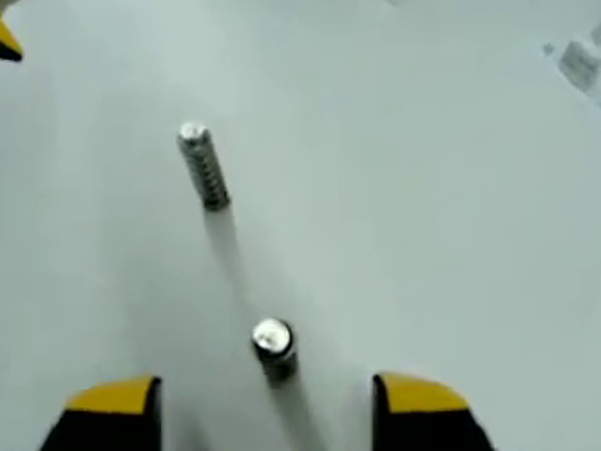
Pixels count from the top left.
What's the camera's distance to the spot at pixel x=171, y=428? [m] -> It's 0.150 metres away.
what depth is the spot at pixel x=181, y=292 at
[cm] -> Close to 18.4 centimetres.
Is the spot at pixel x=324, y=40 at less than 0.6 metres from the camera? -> Yes
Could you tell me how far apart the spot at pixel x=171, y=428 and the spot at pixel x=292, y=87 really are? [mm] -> Straight line: 224 millimetres.
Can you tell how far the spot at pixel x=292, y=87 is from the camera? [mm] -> Maybe 255 millimetres.
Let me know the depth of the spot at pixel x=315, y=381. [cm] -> Roughly 16.2 centimetres from the viewpoint.
